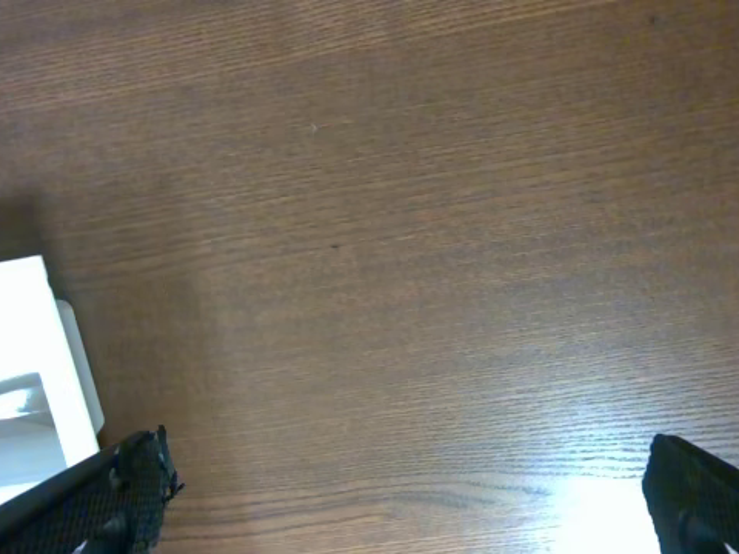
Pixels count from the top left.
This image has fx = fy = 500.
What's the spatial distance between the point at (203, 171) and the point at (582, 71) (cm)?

21.7 cm.

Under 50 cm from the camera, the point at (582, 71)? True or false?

True.

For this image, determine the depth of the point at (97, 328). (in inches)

12.2 in.

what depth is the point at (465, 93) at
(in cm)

27.0 cm.

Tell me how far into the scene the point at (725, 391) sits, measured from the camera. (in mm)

278 mm.

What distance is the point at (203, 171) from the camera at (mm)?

290 mm.

